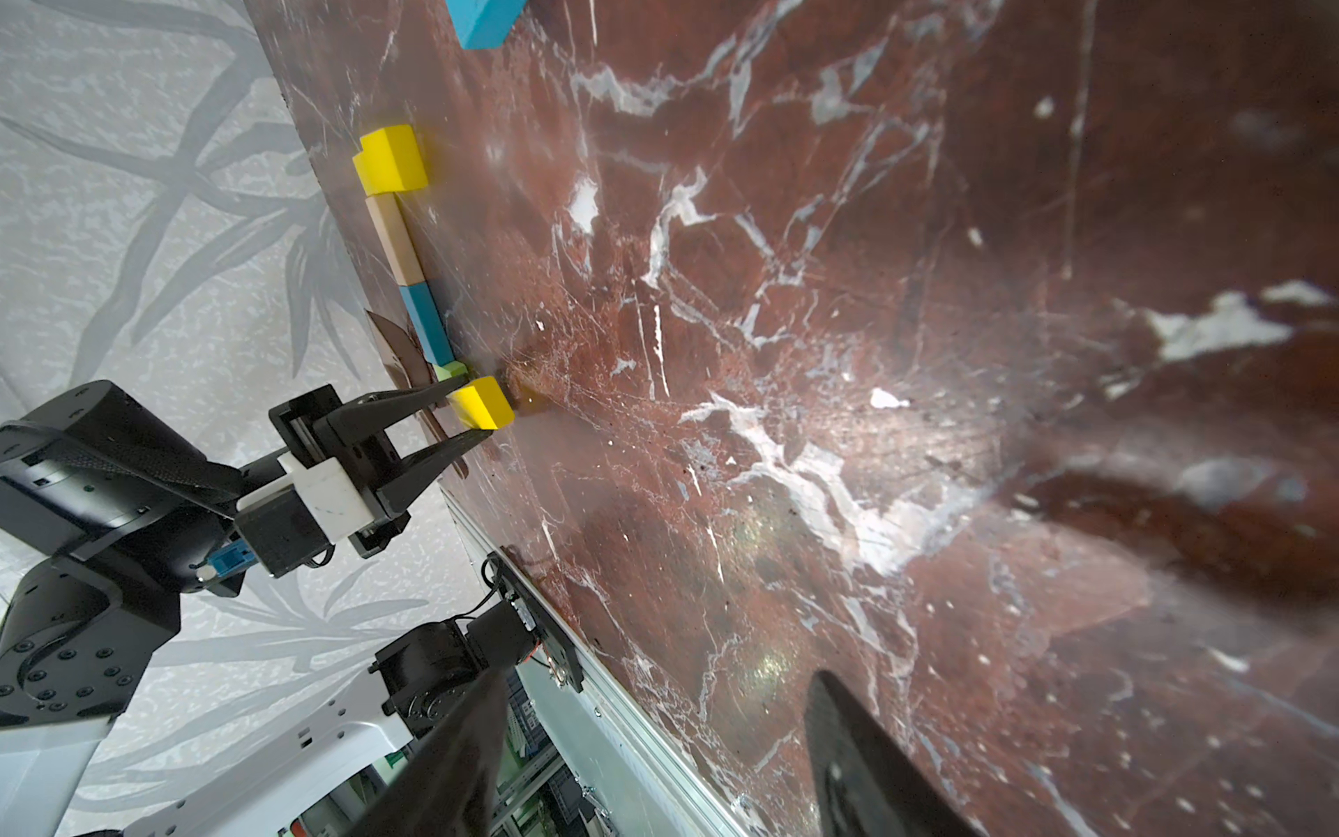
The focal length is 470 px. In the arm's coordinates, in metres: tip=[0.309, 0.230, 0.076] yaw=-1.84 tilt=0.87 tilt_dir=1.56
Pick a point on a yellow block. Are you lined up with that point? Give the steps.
Yellow block: at (391, 160)
Where the gripper would land, going straight down: (846, 510)
Gap right in the picture ≈ -0.285 m
Gap up in the picture ≈ 0.044 m
Picture right, in the arm's axes = (cos(yaw), sin(yaw)) = (cos(-1.84), sin(-1.84)) = (-0.266, -0.964)
Picture up, in the arm's axes = (-sin(yaw), cos(yaw)) = (0.964, -0.266)
Move = gap right * picture right + gap up * picture up = -0.285 * (-0.266, -0.964) + 0.044 * (0.964, -0.266) = (0.118, 0.263) m
New position = tip + move = (0.309, 0.230) + (0.118, 0.263) = (0.427, 0.493) m
Length of the move = sqrt(0.118^2 + 0.263^2) = 0.288 m
Lined up (within 0.02 m)? 0.288 >= 0.02, so no
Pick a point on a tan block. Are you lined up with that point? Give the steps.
Tan block: at (395, 242)
Where the gripper would land, going straight down: (846, 510)
Gap right in the picture ≈ -0.350 m
Gap up in the picture ≈ -0.016 m (measured parallel to the ground, though from here the point appears above the landing spot)
Picture right, in the arm's axes = (cos(yaw), sin(yaw)) = (cos(-1.84), sin(-1.84)) = (-0.266, -0.964)
Picture up, in the arm's axes = (-sin(yaw), cos(yaw)) = (0.964, -0.266)
Move = gap right * picture right + gap up * picture up = -0.350 * (-0.266, -0.964) + (-0.016) * (0.964, -0.266) = (0.078, 0.342) m
New position = tip + move = (0.309, 0.230) + (0.078, 0.342) = (0.387, 0.572) m
Length of the move = sqrt(0.078^2 + 0.342^2) = 0.351 m
Lined up (within 0.02 m)? 0.351 >= 0.02, so no
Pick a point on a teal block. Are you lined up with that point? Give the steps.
Teal block: at (426, 324)
Where the gripper would land, going straight down: (846, 510)
Gap right in the picture ≈ -0.333 m
Gap up in the picture ≈ -0.071 m (measured parallel to the ground, though from here the point appears above the landing spot)
Picture right, in the arm's axes = (cos(yaw), sin(yaw)) = (cos(-1.84), sin(-1.84)) = (-0.266, -0.964)
Picture up, in the arm's axes = (-sin(yaw), cos(yaw)) = (0.964, -0.266)
Move = gap right * picture right + gap up * picture up = -0.333 * (-0.266, -0.964) + (-0.071) * (0.964, -0.266) = (0.020, 0.340) m
New position = tip + move = (0.309, 0.230) + (0.020, 0.340) = (0.329, 0.570) m
Length of the move = sqrt(0.020^2 + 0.340^2) = 0.341 m
Lined up (within 0.02 m)? 0.341 >= 0.02, so no
